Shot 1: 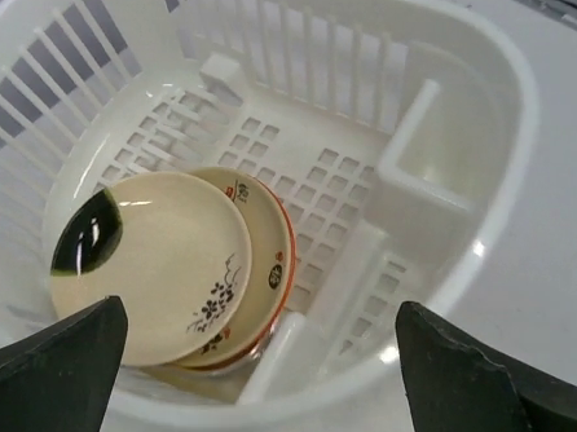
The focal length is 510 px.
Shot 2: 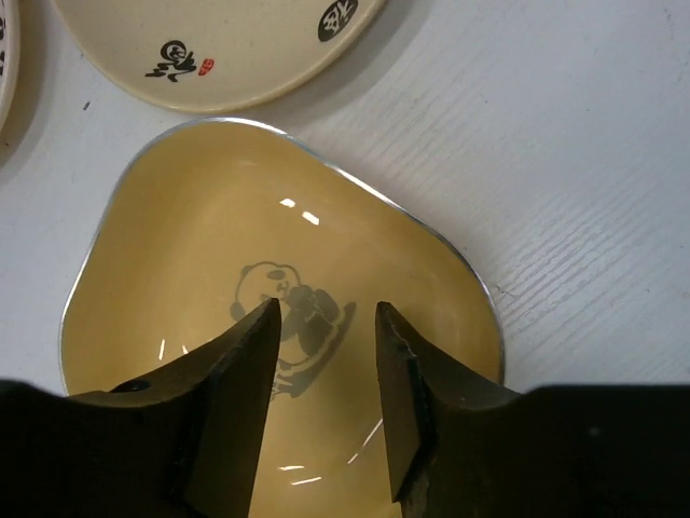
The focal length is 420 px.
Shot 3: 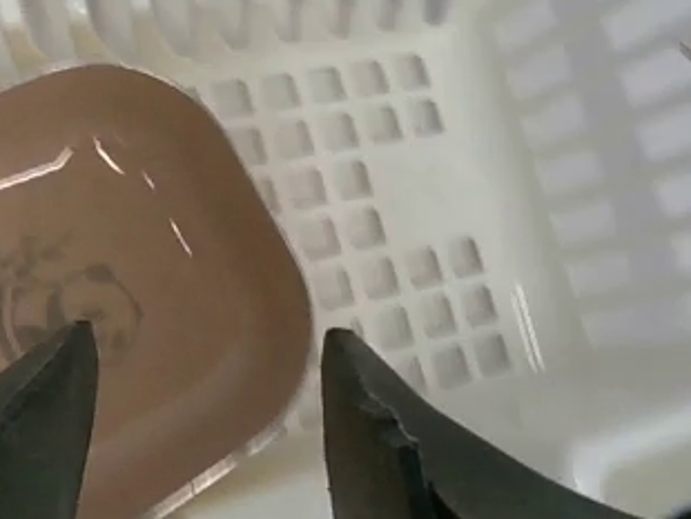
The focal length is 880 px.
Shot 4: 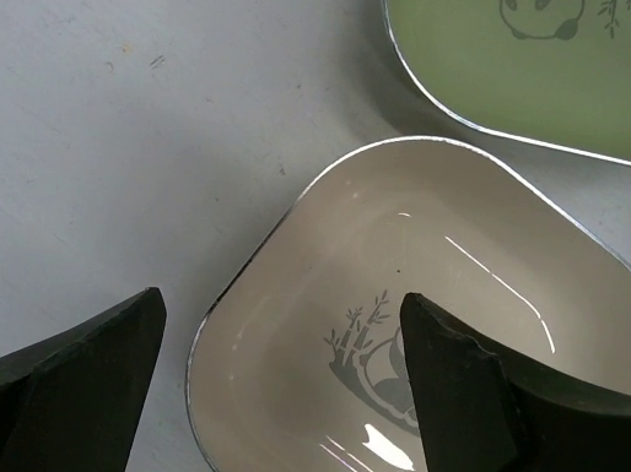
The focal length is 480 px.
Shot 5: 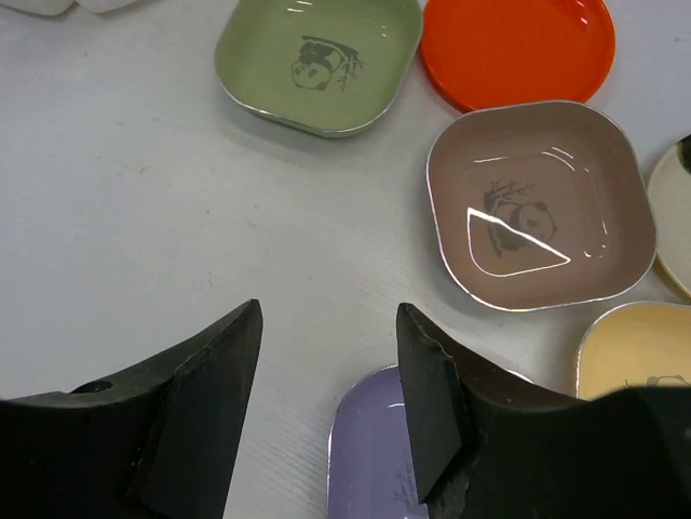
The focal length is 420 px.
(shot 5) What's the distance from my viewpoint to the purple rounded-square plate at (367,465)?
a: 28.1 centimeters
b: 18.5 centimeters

a

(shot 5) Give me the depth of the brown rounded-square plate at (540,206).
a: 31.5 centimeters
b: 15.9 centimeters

a

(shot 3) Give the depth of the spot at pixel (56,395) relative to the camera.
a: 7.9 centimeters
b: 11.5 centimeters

b

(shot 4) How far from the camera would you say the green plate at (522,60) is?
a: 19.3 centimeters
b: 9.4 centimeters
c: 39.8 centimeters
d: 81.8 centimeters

a

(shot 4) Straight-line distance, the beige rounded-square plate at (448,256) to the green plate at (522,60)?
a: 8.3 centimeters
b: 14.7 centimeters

a

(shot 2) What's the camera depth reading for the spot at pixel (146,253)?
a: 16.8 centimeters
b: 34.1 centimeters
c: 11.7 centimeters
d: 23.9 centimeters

a

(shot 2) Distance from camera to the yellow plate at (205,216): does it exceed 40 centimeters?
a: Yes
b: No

b

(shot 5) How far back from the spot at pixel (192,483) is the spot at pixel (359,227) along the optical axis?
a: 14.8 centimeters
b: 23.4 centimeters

b

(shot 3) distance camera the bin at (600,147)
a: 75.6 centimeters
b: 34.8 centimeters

b

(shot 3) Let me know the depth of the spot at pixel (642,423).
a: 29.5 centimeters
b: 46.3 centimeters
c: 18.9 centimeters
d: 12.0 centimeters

a

